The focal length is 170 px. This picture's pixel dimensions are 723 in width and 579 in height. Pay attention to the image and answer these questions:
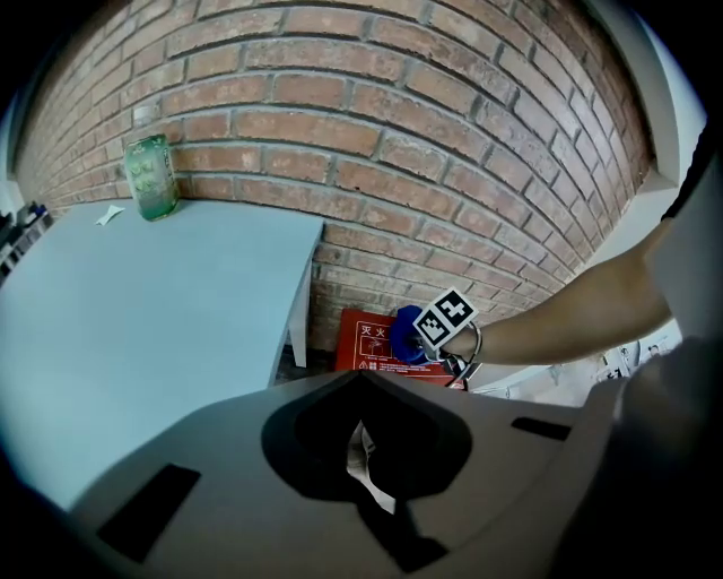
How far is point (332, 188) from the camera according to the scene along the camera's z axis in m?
0.27

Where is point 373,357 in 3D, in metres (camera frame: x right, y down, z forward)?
(0.026, 0.166, 0.390)

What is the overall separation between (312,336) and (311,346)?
0.355 feet

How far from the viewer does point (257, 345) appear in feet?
0.45

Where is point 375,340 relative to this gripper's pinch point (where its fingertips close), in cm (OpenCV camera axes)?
(2.5, 7.9, 30.8)

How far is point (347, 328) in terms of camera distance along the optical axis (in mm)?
418

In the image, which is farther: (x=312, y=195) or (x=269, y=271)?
(x=312, y=195)

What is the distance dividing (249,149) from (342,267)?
0.31m

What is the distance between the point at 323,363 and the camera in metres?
0.82

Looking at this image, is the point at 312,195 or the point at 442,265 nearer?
the point at 312,195

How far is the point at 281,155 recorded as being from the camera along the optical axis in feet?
0.74

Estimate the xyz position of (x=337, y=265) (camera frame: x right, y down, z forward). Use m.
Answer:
(-0.060, -0.055, 0.403)

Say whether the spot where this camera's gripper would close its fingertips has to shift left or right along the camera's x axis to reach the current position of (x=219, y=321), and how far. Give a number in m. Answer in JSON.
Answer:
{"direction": "left", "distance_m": 0.148}

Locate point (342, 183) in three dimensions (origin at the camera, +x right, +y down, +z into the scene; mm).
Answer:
(-34, -181, 267)

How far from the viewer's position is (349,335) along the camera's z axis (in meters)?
0.41

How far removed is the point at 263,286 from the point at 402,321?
1.065ft

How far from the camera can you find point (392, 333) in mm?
424

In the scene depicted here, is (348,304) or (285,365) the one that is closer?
(348,304)

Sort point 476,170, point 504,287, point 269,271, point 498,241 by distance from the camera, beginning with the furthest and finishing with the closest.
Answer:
1. point 504,287
2. point 498,241
3. point 476,170
4. point 269,271

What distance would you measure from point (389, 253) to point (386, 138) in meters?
0.23

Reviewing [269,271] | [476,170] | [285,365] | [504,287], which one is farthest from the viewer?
[285,365]

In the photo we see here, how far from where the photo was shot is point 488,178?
0.786 feet

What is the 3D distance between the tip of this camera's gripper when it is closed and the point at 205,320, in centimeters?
16.6

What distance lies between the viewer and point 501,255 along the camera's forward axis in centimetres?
36.6

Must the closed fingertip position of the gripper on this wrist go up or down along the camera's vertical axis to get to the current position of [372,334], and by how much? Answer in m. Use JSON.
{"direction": "down", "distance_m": 0.064}

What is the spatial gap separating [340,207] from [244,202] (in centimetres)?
19.5

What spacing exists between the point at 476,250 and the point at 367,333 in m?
0.34
